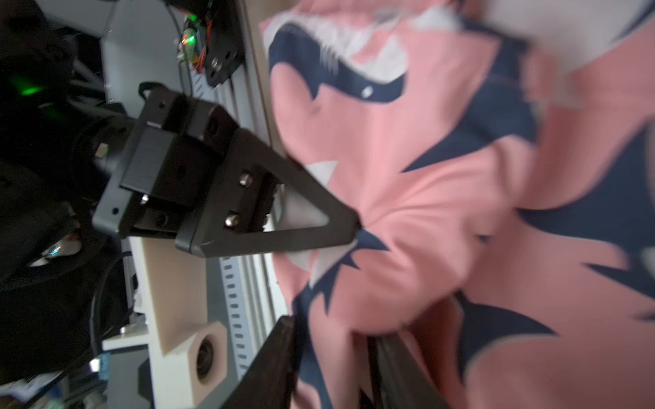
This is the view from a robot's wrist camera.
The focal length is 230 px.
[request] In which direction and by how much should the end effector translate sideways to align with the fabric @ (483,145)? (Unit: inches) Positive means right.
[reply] 1.9
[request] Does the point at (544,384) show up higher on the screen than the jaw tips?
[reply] no
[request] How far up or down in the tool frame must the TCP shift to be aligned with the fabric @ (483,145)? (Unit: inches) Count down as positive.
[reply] -2.8
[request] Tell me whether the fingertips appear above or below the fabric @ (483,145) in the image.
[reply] below
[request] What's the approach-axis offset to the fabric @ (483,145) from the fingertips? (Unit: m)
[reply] 0.012
